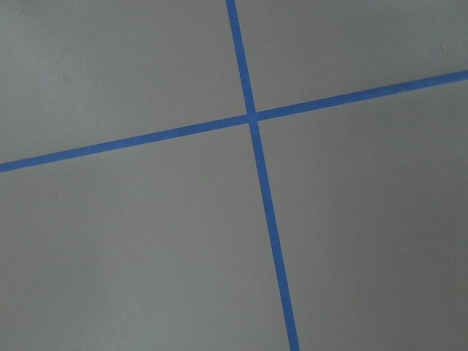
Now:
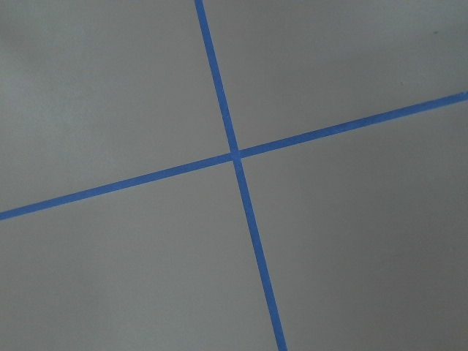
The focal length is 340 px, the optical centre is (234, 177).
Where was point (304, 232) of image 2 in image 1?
[322, 206]
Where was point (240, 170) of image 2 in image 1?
[256, 133]
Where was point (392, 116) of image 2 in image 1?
[428, 83]
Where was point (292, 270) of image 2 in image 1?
[306, 245]
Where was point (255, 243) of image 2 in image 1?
[268, 214]
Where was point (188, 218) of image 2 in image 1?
[196, 183]
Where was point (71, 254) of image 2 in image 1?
[67, 215]
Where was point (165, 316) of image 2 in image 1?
[166, 286]
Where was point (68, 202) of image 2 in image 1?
[65, 159]
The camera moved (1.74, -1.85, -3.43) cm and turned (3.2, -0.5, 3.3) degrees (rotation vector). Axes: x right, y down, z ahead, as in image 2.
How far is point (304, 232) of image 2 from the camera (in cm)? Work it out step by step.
In image 1: (322, 206)
Lens distortion: small
With the camera's turn undone = (322, 206) rotated by (-3.2, 0.5, -3.3) degrees = (328, 220)
Parallax in x = 328 - 304 = 24 px
Pixels from centre = 328 - 234 = 94 px
Depth = (focal length * move right - pixels from centre * move ahead) / parallax = (340 * 1.74 - 94 * (-3.43)) / 24 = (591.6 - (-322.42)) / 24 = 914.02 / 24 = 38.1 cm
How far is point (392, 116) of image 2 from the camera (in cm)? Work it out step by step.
In image 1: (428, 83)
Lens distortion: small
With the camera's turn undone = (428, 83) rotated by (-3.2, 0.5, -3.3) degrees = (424, 92)
Parallax in x = 424 - 392 = 32 px
Pixels from centre = 424 - 234 = 190 px
Depth = (focal length * move right - pixels from centre * move ahead) / parallax = (340 * 1.74 - 190 * (-3.43)) / 32 = (591.6 - (-651.7)) / 32 = 1243.3 / 32 = 38.9 cm
